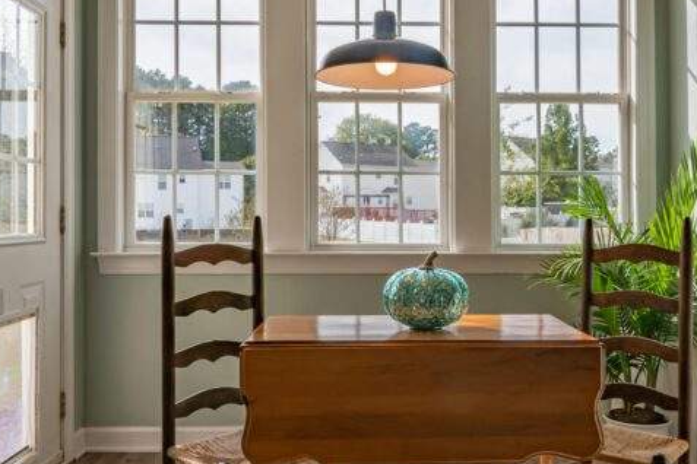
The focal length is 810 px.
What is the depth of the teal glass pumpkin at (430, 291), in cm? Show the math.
Endpoints: (381, 292), (469, 292)
True size ≈ 23.2 cm
Apparent size = 469 - 381 = 88 px
Depth = focal length · true size / apparent size = 810 · 23.2 / 88 = 213.5 cm
